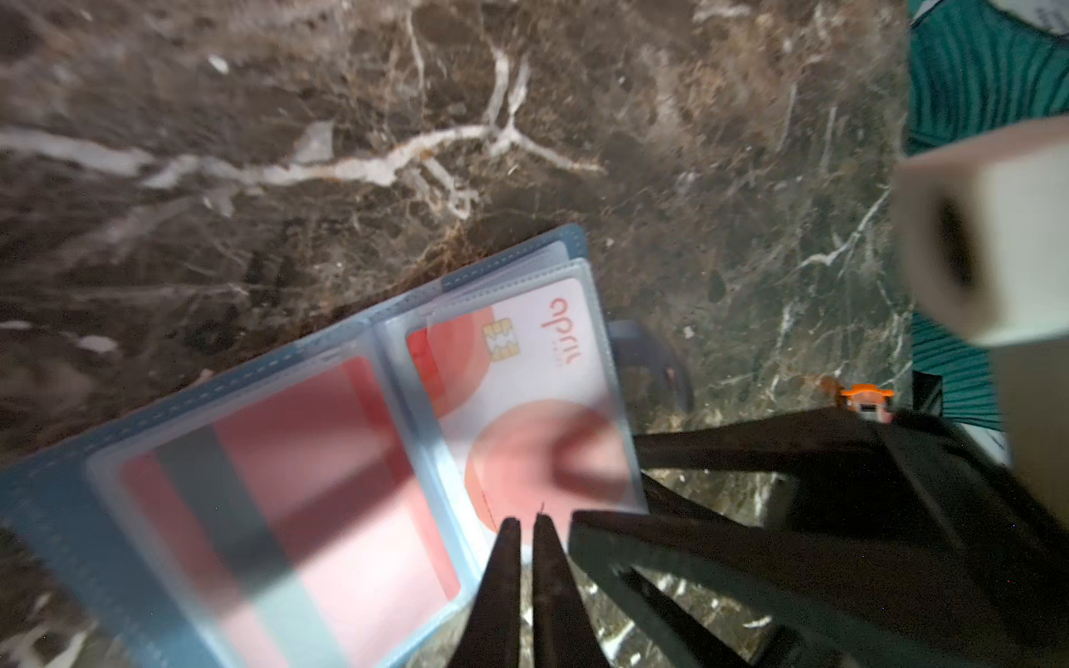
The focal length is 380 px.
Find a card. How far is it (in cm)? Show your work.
Pixel: (510, 365)
Edge pixels: (449, 448), (612, 391)
Size in the image = sqrt((612 - 449)^2 + (448 - 391)^2) = 173 px
Physical size: about 5.5 cm
Distance = focal length * physical size / size in the image = 380 * 5.5 / 173 = 12.1 cm
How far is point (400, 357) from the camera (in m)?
0.110
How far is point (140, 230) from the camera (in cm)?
8.6
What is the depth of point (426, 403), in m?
0.115
